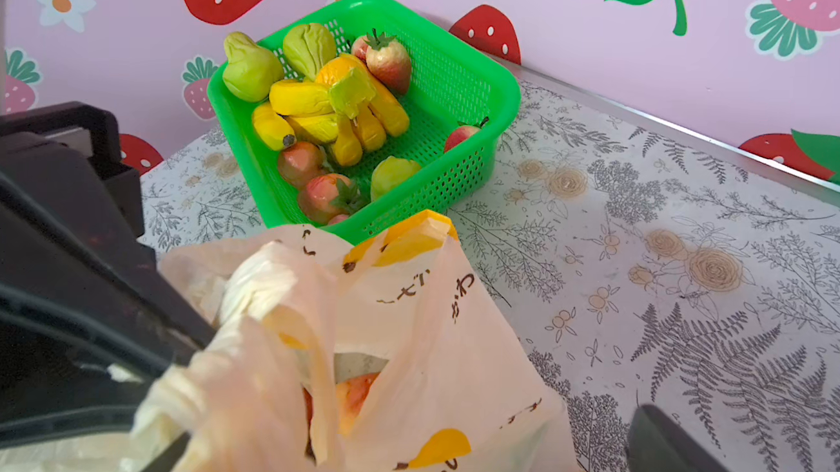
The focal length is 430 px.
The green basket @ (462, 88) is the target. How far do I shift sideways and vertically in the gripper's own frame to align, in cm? Right: 4.0 cm and down: 4.0 cm.
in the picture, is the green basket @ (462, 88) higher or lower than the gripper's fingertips Higher.
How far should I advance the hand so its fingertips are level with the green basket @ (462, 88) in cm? 42.4 cm.
